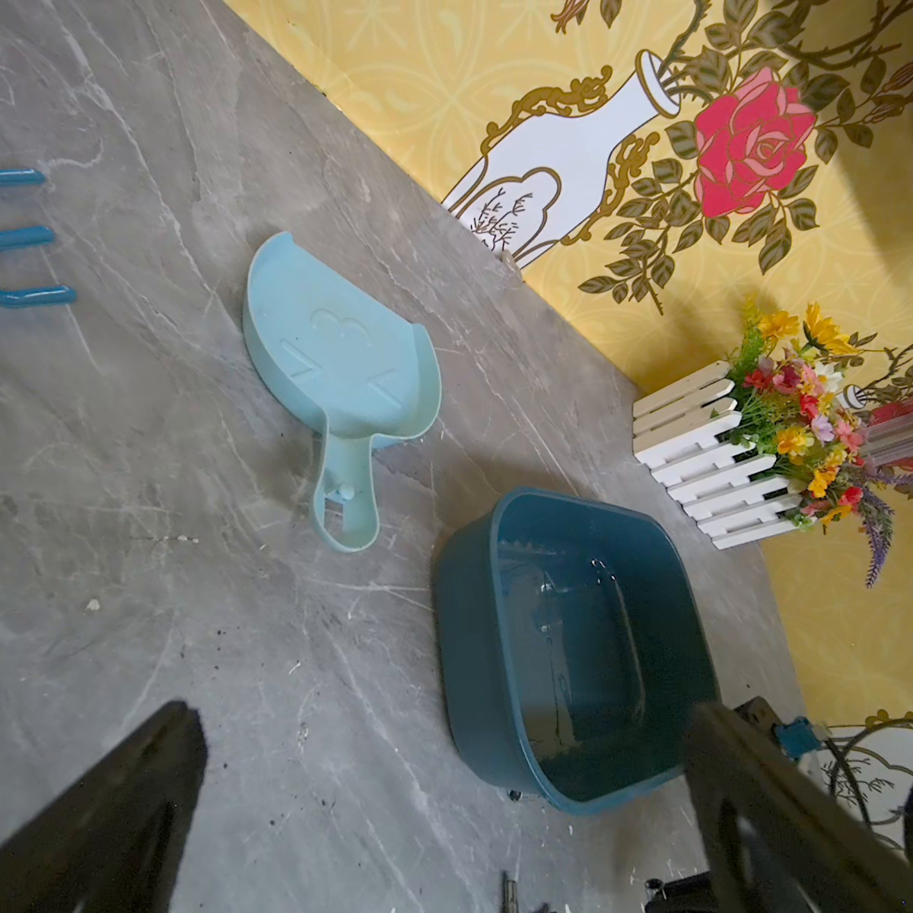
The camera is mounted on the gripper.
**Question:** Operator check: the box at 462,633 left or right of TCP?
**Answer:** That's right.

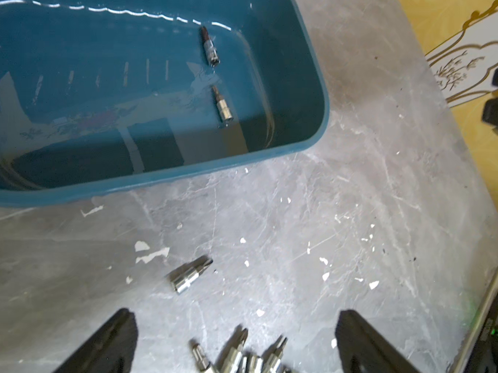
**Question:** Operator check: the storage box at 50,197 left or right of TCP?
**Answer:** That's left.

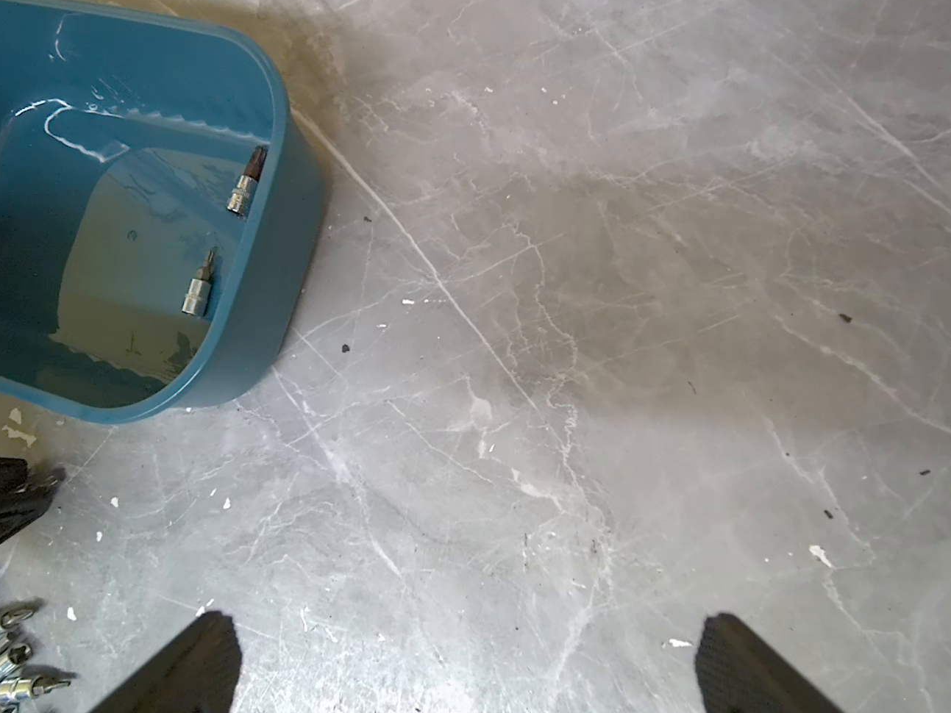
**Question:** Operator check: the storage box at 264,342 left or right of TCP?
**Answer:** That's left.

